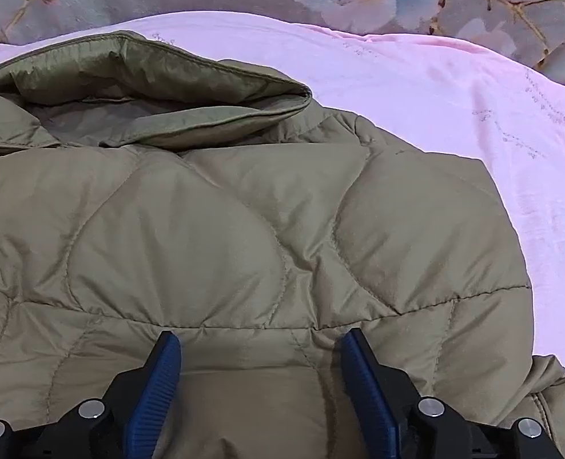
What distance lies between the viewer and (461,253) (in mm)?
133

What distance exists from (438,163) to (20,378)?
0.693 ft

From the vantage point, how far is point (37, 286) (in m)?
0.11

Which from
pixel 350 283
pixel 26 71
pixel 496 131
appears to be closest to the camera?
pixel 350 283

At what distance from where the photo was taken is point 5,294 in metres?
0.10

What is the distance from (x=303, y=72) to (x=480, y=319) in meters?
0.27

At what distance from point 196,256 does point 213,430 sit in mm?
67

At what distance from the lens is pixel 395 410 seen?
0.234 ft

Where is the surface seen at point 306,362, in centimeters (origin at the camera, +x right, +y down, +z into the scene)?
(0.8, 4.3, 11.0)

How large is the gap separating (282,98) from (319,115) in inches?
1.88

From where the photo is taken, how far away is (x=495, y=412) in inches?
3.55

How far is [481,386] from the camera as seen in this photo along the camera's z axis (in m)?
0.10

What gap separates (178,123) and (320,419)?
157 mm

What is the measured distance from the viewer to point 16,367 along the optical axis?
0.09 metres

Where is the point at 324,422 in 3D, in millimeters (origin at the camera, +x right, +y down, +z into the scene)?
(13, 57, 94)

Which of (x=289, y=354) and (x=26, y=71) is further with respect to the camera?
(x=26, y=71)

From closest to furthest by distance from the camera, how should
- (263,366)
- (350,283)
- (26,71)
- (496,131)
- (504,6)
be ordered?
1. (263,366)
2. (350,283)
3. (26,71)
4. (496,131)
5. (504,6)

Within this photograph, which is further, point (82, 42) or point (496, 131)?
point (496, 131)

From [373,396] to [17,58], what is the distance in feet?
0.98

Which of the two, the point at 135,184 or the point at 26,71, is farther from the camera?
the point at 26,71

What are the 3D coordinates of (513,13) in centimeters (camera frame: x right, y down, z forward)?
(34.8, -32.9, 37.3)

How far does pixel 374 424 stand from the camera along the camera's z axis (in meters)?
0.07

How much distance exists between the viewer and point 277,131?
19.6 cm
